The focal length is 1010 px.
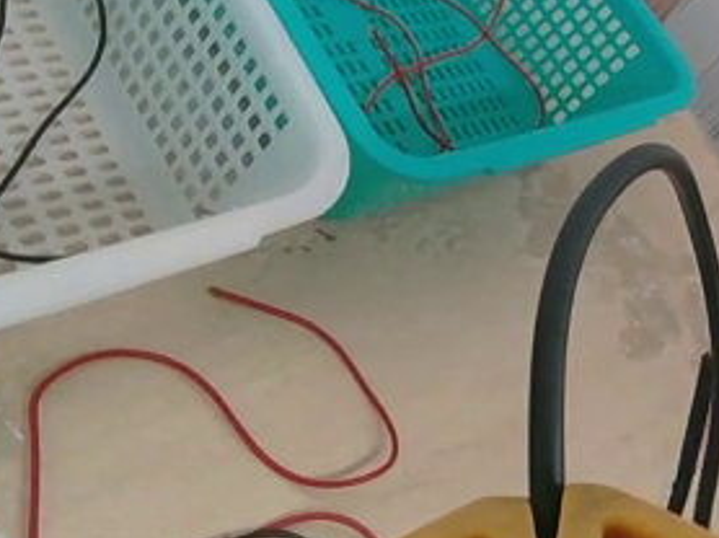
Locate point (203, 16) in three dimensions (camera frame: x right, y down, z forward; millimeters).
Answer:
(-72, -118, 478)

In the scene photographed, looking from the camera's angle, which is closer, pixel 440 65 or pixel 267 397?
pixel 267 397

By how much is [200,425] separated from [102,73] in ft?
0.606

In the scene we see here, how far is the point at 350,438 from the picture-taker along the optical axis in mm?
496

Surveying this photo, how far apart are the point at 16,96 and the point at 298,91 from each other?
0.484 feet

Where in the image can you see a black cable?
[544, 358]

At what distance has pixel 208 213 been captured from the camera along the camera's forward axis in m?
0.493

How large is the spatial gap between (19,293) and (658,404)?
381 mm

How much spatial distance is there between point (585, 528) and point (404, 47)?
1.923 ft

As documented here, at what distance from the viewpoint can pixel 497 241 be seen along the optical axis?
0.601 m

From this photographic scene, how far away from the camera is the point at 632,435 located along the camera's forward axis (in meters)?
0.568

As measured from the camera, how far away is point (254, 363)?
494 mm

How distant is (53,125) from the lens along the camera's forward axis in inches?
19.85

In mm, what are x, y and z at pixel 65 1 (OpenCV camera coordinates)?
(-148, -137, 534)

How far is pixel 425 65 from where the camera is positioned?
63.8cm

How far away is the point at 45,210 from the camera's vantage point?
48.1 centimetres

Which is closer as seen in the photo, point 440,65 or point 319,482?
point 319,482

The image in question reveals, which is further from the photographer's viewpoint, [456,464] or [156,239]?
[456,464]
